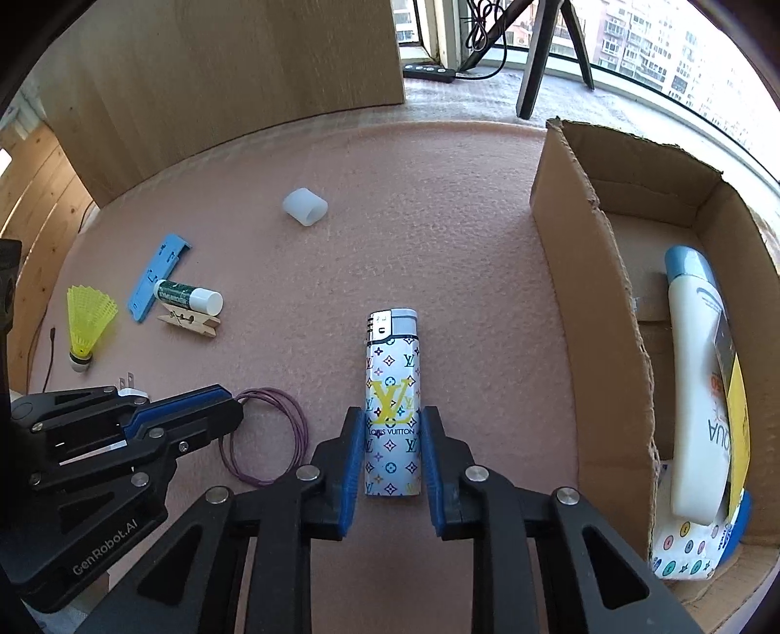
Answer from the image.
The cardboard box located at (580, 273) stays where it is. Does the white cap located at (305, 206) need to be moved left or right to reach it?
right
To put the lighter at the white cap located at (305, 206), which way in the frame must it move? Answer with up or down.
up
Looking at the lighter, would the white cap located at (305, 206) have to come closer to the camera or go farther from it to end up there?
closer
Imagine someone sliding the cardboard box located at (580, 273) over to the lighter. Right or left, in the image?
left
In image coordinates, must the lighter move up or down to reach the cardboard box located at (580, 273)?
up
When the white cap located at (305, 206) is the comparison point, does the cardboard box located at (580, 273) sit farther from the camera or closer to it?
closer
Hey, quick question: would the lighter be narrow enough for the gripper if the fingers open to 5.3 cm?
yes
